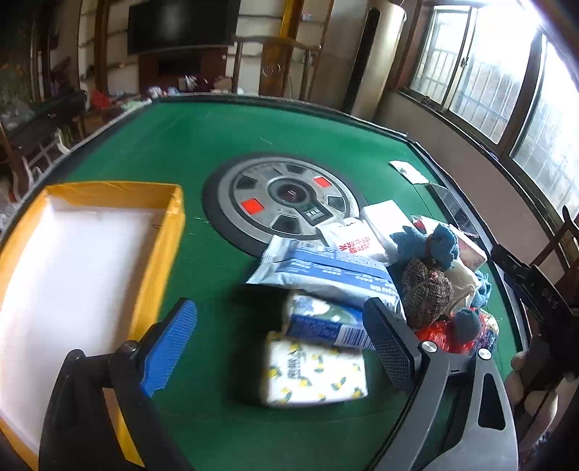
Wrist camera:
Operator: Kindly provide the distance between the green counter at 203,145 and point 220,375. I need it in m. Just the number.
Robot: 0.332
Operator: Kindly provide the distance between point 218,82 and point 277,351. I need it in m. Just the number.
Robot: 2.326
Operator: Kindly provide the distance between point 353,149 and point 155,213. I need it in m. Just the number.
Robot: 0.406
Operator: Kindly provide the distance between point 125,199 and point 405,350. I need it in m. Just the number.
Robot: 0.276
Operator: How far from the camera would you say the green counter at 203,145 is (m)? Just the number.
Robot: 0.334
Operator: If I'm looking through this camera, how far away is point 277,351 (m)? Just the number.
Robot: 0.137
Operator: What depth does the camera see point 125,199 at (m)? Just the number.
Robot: 0.208
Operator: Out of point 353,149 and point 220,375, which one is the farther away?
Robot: point 353,149
